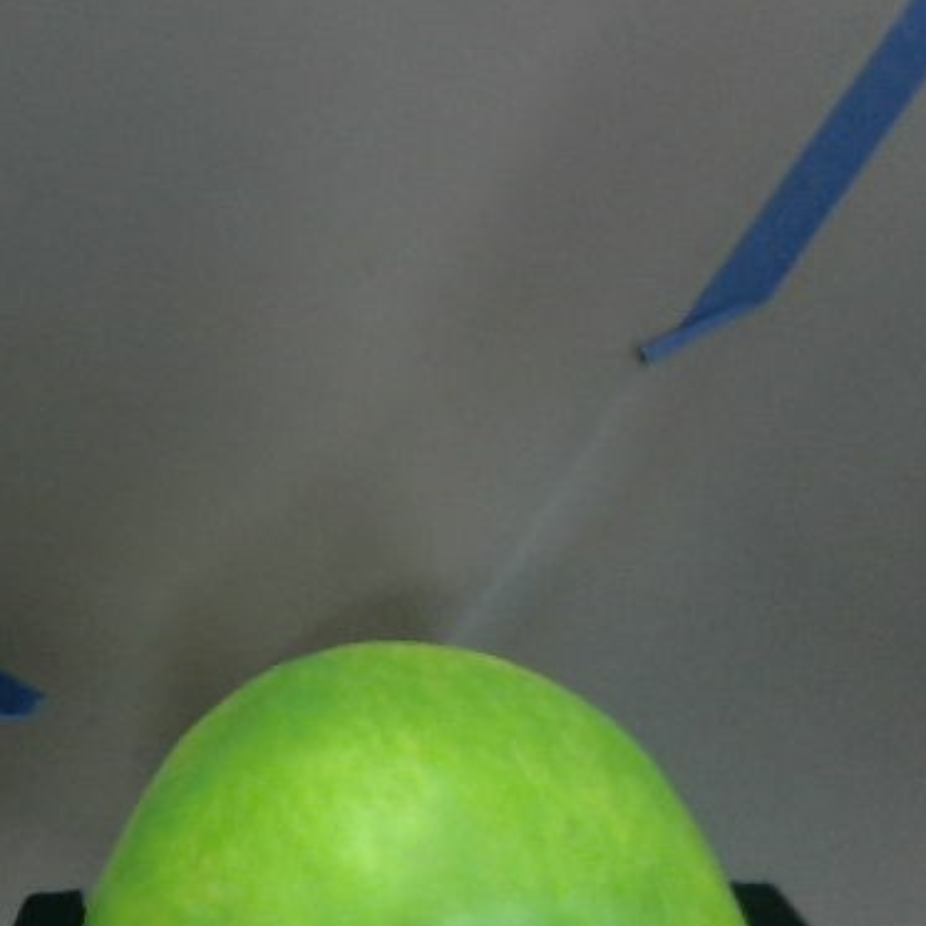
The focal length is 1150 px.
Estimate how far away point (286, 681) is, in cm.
14.2
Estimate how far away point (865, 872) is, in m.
0.206
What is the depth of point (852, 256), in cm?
18.3
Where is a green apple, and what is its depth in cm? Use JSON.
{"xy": [405, 877], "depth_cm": 11.6}
